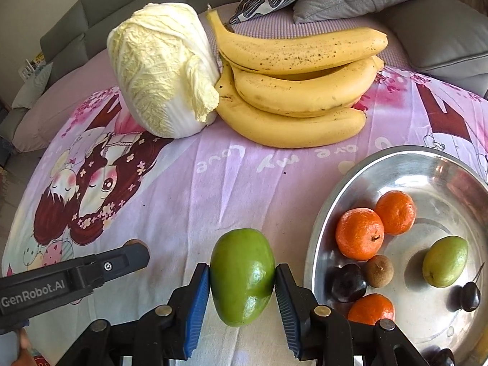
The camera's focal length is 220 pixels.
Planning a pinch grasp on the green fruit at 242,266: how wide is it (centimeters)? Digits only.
3.3

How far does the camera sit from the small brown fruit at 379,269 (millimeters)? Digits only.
134

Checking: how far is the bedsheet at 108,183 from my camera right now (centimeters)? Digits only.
26.5

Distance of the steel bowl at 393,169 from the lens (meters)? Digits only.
0.161

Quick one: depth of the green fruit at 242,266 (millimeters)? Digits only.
105

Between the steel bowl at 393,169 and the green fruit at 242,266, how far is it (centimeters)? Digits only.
16.0

